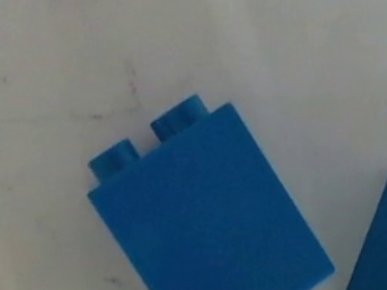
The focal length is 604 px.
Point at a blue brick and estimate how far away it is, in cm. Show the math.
Location: (209, 223)
Edge pixels: (136, 269), (277, 176)
Size in pixels = √((277 - 136)² + (269 - 176)²) = 169 px
Real size ≈ 3.1 cm
Depth = focal length · real size / size in pixels = 604 · 3.1 / 169 = 11.1 cm
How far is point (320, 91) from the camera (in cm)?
14.7
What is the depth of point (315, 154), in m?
0.146
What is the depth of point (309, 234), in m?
0.114
